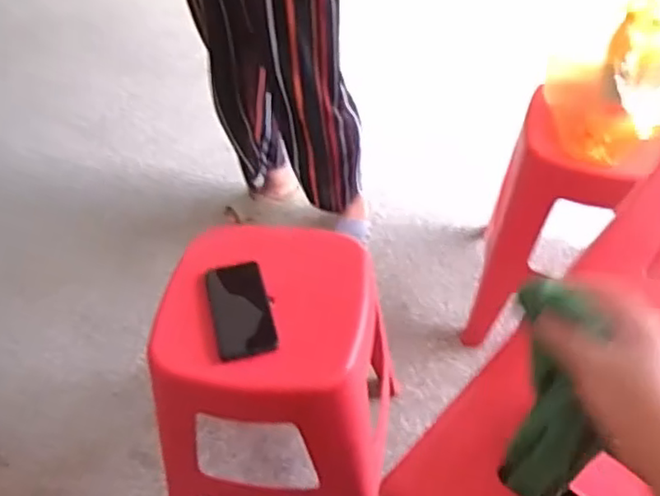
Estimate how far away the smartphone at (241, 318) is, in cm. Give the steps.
Edge pixels: (232, 265), (250, 357)
Physical span across the view ≈ 12.8 cm
Span in the image = sqrt((250 - 232)^2 + (357 - 265)^2) = 94 px
Focal length ≈ 650 px
Depth = focal length * physical span / span in the image = 650 * 12.8 / 94 = 88.5 cm
